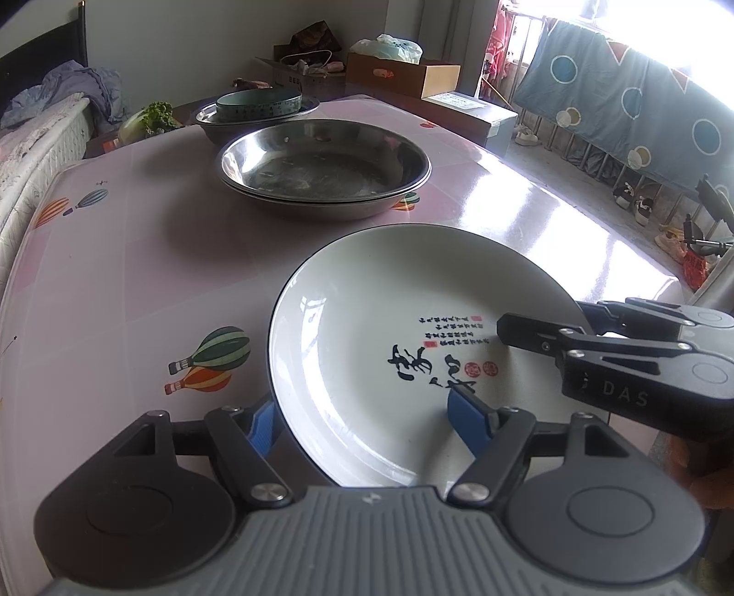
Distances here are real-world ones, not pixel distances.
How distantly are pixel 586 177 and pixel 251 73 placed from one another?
2.198 metres

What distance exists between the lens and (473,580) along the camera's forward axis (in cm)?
3.8

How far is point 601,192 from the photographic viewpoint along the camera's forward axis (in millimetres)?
1727

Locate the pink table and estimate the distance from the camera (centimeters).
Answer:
(115, 257), 22.2 centimeters

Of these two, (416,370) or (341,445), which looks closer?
(341,445)

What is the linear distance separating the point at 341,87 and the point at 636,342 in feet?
5.888

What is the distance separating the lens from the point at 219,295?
20.7 centimetres

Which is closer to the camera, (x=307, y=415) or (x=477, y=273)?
(x=307, y=415)

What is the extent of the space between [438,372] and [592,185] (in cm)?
230.2

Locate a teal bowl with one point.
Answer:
(259, 103)

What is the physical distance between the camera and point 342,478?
0.116 metres

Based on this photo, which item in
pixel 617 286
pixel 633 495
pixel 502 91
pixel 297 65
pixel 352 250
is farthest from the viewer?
pixel 502 91

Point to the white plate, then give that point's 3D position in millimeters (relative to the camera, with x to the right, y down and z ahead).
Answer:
(390,330), at (12, 9, 190)

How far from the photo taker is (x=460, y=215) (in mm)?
304

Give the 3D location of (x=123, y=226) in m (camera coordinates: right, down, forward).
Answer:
(-0.228, -0.082, 0.250)

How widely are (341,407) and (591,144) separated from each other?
2.534 meters

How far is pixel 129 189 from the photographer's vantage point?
0.296m

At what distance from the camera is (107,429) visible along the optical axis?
0.448 feet

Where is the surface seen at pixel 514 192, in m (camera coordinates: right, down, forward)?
(0.169, -0.143, 0.357)

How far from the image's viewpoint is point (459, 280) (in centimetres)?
21.3
